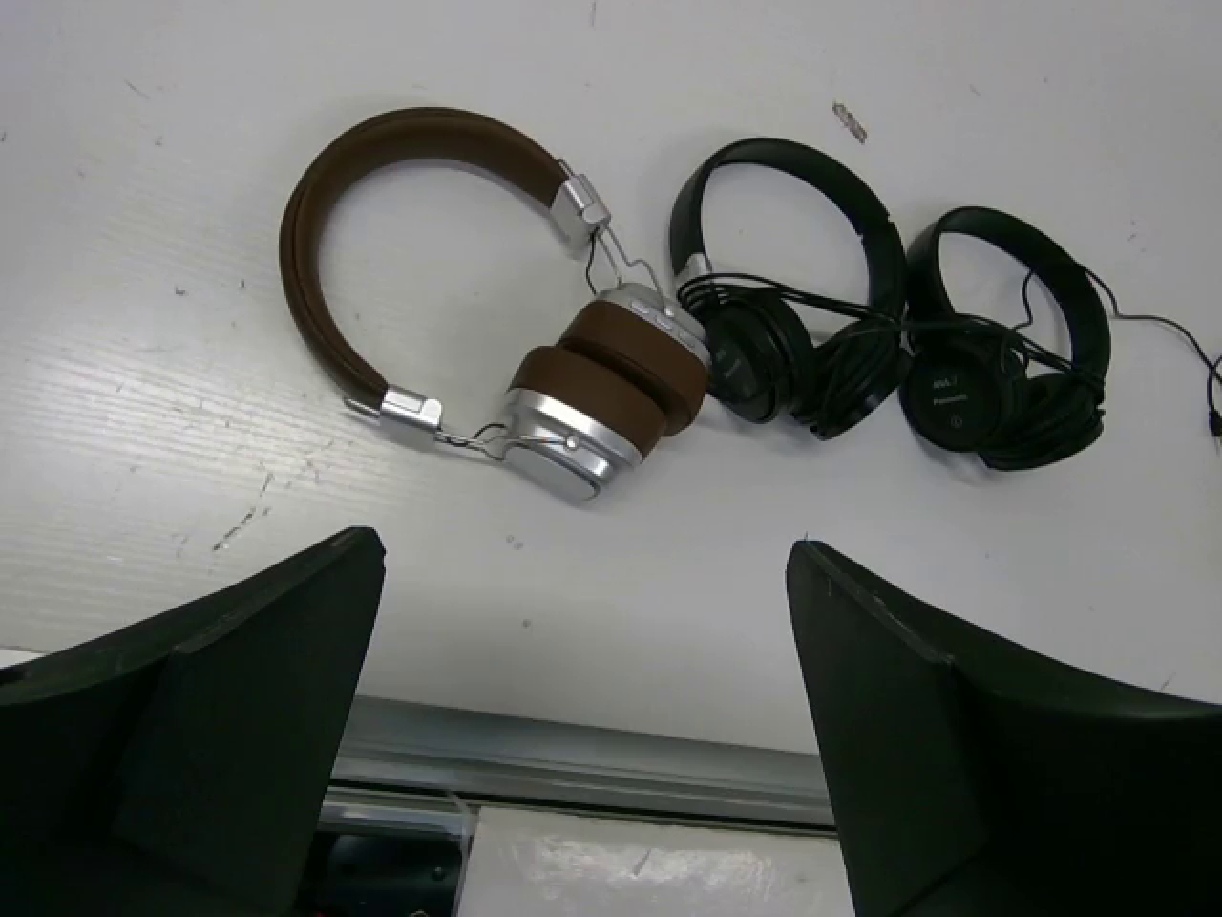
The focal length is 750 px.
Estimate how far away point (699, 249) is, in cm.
39.4
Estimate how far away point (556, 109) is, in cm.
40.1
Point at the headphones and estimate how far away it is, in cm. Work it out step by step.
Pixel: (592, 400)
Edges: (346, 134), (611, 479)
Apparent size = sqrt((611 - 346)^2 + (479 - 134)^2) = 435 px
Real size ≈ 19.4 cm
Distance = focal length * real size / apparent size = 750 * 19.4 / 435 = 33.4 cm
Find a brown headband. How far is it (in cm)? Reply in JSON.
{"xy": [405, 134], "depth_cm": 34.6}
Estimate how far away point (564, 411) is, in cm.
31.9
